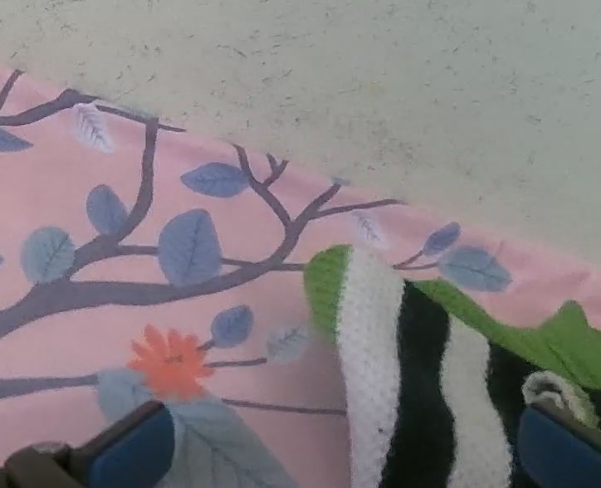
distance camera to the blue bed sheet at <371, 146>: Not in the image.
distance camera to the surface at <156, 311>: 7.6 in.
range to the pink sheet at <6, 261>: 7.1 in.
